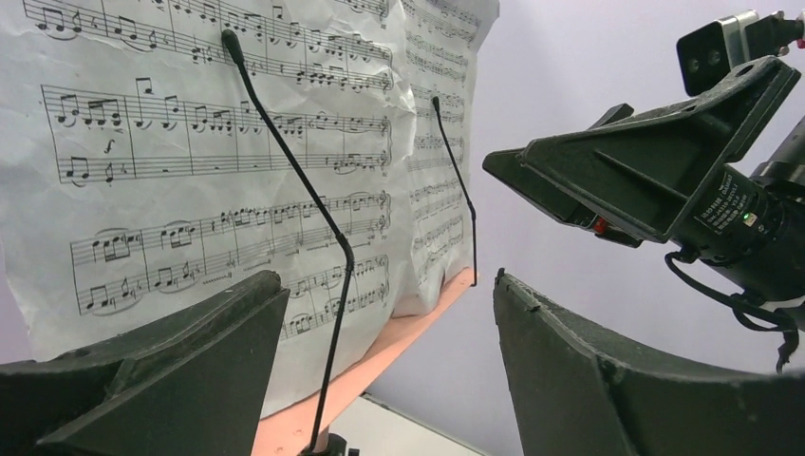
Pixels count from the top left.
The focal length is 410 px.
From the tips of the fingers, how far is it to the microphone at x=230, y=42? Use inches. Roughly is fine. 5 in
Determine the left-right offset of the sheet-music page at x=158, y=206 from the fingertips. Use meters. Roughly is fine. Left by 0.08 m
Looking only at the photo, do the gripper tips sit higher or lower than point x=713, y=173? Lower
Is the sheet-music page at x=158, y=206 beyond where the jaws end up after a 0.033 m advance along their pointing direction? Nope
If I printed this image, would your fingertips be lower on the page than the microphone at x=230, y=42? Yep
